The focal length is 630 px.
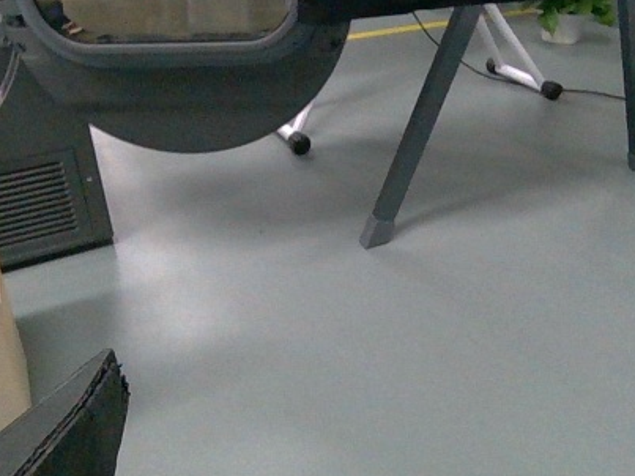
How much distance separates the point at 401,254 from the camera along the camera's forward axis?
1.10 meters

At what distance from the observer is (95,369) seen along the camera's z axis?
0.294 ft

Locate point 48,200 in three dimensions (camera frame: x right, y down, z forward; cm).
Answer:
(-43.7, -6.1, 101.3)

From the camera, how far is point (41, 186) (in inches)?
39.35

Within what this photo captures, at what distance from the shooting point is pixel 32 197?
100.1 cm

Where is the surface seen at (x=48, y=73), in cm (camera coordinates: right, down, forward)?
(-38.9, -23.8, 89.6)

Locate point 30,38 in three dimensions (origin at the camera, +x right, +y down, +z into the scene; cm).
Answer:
(-40.2, -28.0, 86.6)

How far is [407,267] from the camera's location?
1072 mm

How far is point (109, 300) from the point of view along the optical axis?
1012 mm

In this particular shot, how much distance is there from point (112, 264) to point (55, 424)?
1063mm

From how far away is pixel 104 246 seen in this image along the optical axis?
1133 millimetres

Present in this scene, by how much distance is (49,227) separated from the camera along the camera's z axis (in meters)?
1.03

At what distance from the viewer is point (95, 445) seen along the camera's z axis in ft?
0.29
